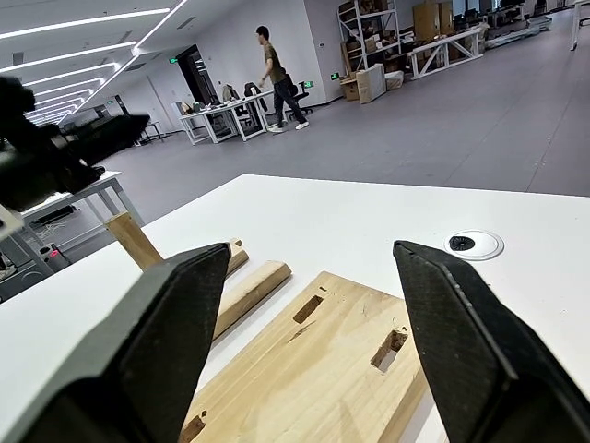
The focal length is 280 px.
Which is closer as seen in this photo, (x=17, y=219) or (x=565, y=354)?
(x=565, y=354)

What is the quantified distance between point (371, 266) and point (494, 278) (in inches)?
4.74

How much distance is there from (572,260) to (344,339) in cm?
22.3

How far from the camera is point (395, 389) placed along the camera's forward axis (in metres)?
0.18

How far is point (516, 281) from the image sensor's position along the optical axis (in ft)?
0.83

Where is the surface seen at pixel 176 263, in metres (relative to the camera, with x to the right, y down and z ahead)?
(-0.034, 0.007, 0.074)

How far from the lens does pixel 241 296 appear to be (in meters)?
0.33

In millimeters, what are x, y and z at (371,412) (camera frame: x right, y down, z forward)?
(42, 110, 176)

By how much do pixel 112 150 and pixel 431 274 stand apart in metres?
0.31

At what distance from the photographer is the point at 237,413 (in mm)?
202

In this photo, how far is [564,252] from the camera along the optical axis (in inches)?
10.40

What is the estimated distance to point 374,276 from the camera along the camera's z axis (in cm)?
31.4

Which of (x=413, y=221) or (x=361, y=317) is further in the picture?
(x=413, y=221)

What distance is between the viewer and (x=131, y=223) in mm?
279

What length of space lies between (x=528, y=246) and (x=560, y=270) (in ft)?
0.13

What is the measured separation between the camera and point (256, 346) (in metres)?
0.25

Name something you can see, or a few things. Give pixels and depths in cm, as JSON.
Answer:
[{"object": "board", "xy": [323, 370], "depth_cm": 21.0}]

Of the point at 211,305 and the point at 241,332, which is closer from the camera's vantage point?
the point at 211,305
